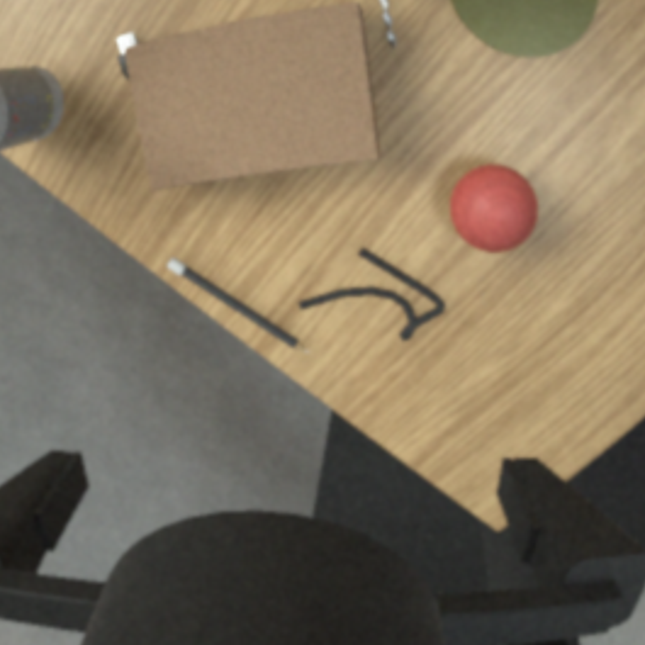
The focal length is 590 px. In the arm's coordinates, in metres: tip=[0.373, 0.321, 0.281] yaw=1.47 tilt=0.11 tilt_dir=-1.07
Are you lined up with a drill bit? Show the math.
Drill bit: at (383, 3)
Going straight down, the gripper lands at: (356, 204)
Offset right in the image ≈ 0.015 m
Offset up in the image ≈ 0.137 m
Image right, in the arm's axes = (cos(yaw), sin(yaw)) = (cos(1.47), sin(1.47)) = (0.101, 0.995)
Image up, in the arm's axes = (-sin(yaw), cos(yaw)) = (-0.995, 0.101)
Move = offset right × image right + offset up × image up = 0.015 × (0.101, 0.995) + 0.137 × (-0.995, 0.101) = (-0.135, 0.029) m
Target = tip + move = (0.373, 0.321) + (-0.135, 0.029) = (0.238, 0.350) m
Length of the move = √((-0.135)² + 0.029²) = 0.138 m
Lined up (within 0.02 m)? 0.138 ≥ 0.02, so no
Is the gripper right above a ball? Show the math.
Ball: at (495, 208)
Going straight down, the gripper lands at: (356, 204)
Offset right in the image ≈ 0.085 m
Offset up in the image ≈ 0.016 m
Image right, in the arm's axes = (cos(yaw), sin(yaw)) = (cos(1.47), sin(1.47)) = (0.101, 0.995)
Image up, in the arm's axes = (-sin(yaw), cos(yaw)) = (-0.995, 0.101)
Move = offset right × image right + offset up × image up = 0.085 × (0.101, 0.995) + 0.016 × (-0.995, 0.101) = (-0.007, 0.086) m
Target = tip + move = (0.373, 0.321) + (-0.007, 0.086) = (0.366, 0.407) m
Length of the move = √((-0.007)² + 0.086²) = 0.086 m
Lined up (within 0.02 m)? 0.086 ≥ 0.02, so no
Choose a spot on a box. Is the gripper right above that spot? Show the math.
Box: at (254, 96)
Going straight down, the gripper lands at: (356, 204)
Offset right in the image ≈ -0.059 m
Offset up in the image ≈ 0.076 m
Image right, in the arm's axes = (cos(yaw), sin(yaw)) = (cos(1.47), sin(1.47)) = (0.101, 0.995)
Image up, in the arm's axes = (-sin(yaw), cos(yaw)) = (-0.995, 0.101)
Move = offset right × image right + offset up × image up = -0.059 × (0.101, 0.995) + 0.076 × (-0.995, 0.101) = (-0.082, -0.051) m
Target = tip + move = (0.373, 0.321) + (-0.082, -0.051) = (0.291, 0.270) m
Length of the move = √((-0.082)² + (-0.051)²) = 0.097 m
Lined up (within 0.02 m)? 0.097 ≥ 0.02, so no
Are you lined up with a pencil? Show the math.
Pencil: at (234, 305)
Going straight down, the gripper lands at: (356, 204)
Offset right in the image ≈ -0.087 m
Offset up in the image ≈ -0.075 m
Image right, in the arm's axes = (cos(yaw), sin(yaw)) = (cos(1.47), sin(1.47)) = (0.101, 0.995)
Image up, in the arm's axes = (-sin(yaw), cos(yaw)) = (-0.995, 0.101)
Move = offset right × image right + offset up × image up = -0.087 × (0.101, 0.995) + (-0.075) × (-0.995, 0.101) = (0.066, -0.094) m
Target = tip + move = (0.373, 0.321) + (0.066, -0.094) = (0.439, 0.227) m
Length of the move = √(0.066² + (-0.094)²) = 0.115 m
Lined up (within 0.02 m)? 0.115 ≥ 0.02, so no
